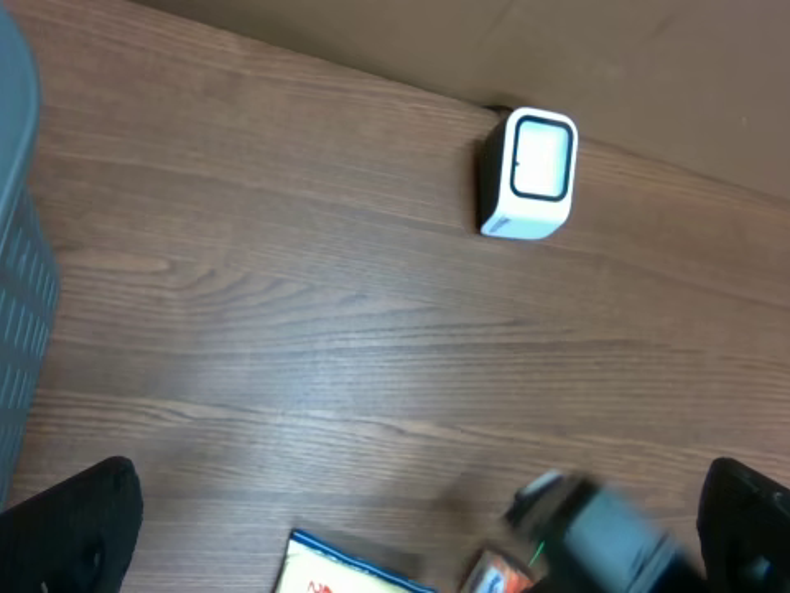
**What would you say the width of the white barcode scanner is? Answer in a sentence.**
It's about 4.0 inches across.

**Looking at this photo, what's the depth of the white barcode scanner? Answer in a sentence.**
Its depth is about 21.8 inches.

